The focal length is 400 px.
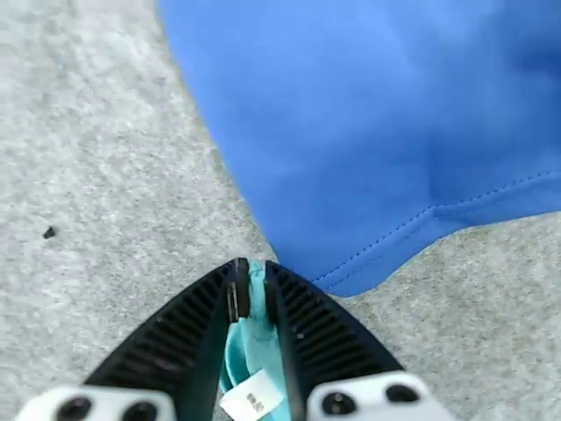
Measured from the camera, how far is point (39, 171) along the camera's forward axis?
13.8 centimetres

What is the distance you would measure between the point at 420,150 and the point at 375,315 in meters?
0.077

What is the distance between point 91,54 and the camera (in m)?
0.121

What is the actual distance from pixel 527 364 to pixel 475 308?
4.5 cm

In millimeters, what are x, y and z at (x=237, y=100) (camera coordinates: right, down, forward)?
(-10, -31, 118)

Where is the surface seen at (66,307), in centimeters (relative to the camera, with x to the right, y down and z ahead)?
(-8.3, 4.1, 16.3)

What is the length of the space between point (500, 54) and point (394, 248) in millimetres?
66

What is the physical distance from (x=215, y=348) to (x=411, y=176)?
78 mm

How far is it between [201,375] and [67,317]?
0.103 m

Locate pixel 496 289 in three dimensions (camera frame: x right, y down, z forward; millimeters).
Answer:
(91, 34, 162)

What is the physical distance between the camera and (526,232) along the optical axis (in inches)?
5.90

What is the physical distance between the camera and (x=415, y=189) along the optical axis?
0.128 meters

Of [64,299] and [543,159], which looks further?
[64,299]

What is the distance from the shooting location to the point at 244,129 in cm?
12.1

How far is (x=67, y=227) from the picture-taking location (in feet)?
0.484

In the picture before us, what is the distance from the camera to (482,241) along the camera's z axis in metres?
0.151

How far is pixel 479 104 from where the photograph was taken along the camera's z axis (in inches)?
4.44

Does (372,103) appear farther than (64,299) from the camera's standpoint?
No

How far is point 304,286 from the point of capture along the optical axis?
0.369 feet

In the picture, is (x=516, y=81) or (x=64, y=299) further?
(x=64, y=299)

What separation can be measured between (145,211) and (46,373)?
0.097 meters
